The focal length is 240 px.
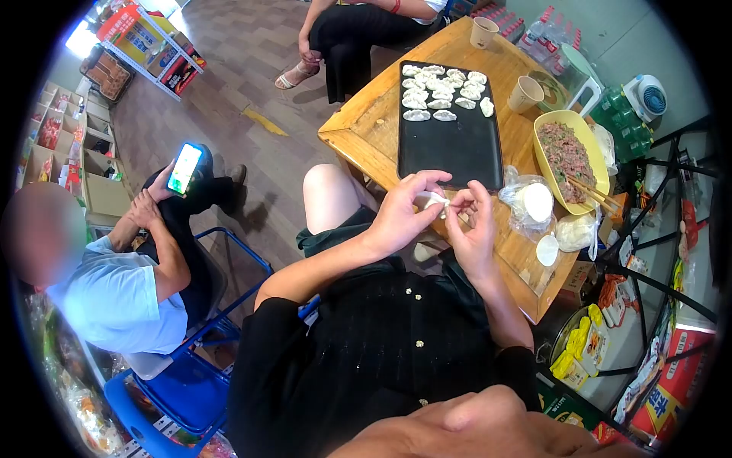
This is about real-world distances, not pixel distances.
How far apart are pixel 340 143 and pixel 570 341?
1144 millimetres

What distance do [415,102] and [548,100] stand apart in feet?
1.331

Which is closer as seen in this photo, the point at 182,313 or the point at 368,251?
the point at 368,251

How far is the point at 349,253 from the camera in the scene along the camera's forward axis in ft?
1.067

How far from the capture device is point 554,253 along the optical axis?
42.5cm

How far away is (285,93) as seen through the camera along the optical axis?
1156 millimetres

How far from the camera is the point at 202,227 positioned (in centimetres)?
110.3

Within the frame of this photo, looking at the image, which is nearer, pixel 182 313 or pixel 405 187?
pixel 405 187

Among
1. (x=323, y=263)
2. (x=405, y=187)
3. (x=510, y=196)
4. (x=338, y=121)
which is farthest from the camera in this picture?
(x=338, y=121)

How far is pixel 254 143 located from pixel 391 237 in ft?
3.891

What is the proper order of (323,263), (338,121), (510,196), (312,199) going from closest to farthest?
(323,263), (510,196), (338,121), (312,199)

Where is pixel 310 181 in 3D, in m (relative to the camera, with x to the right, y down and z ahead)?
(-0.147, -0.124, 0.540)

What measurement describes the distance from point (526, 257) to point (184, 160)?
3.206ft

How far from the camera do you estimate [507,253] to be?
1.436 ft

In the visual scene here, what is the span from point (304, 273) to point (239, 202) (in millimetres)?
982

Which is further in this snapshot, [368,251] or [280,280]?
[280,280]

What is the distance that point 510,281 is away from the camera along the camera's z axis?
0.437 meters

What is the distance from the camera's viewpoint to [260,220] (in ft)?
3.666

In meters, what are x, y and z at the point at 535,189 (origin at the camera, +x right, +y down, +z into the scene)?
(0.339, -0.090, 0.391)

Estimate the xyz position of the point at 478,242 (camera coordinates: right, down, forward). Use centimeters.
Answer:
(14.4, 1.3, 29.2)

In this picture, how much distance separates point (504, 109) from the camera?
44.5 cm

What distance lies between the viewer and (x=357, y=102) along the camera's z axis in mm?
465

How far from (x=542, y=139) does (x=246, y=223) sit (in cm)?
128.6
